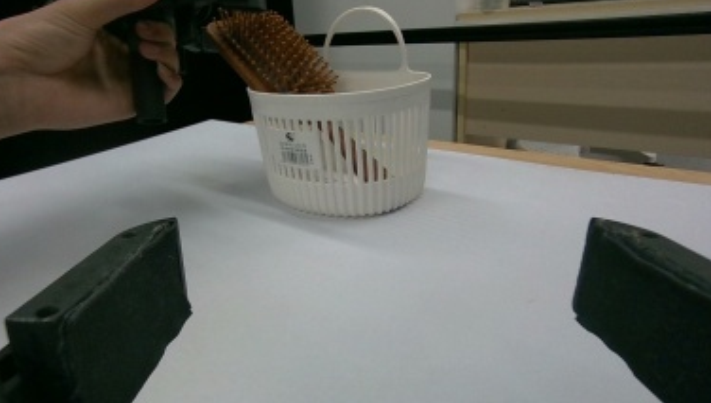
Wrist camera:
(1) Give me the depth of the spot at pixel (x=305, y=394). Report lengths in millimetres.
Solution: I'd estimate 183 mm.
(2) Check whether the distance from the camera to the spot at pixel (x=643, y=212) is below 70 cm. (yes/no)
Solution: Yes.
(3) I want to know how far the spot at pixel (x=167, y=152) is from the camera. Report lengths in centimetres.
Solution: Depth: 55.6 cm.
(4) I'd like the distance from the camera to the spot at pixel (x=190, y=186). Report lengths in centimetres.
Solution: Roughly 43.1 cm from the viewpoint.
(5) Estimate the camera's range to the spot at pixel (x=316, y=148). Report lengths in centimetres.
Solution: Roughly 31.2 cm.
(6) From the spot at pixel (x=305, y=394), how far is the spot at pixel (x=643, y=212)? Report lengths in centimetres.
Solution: roughly 29.1 cm
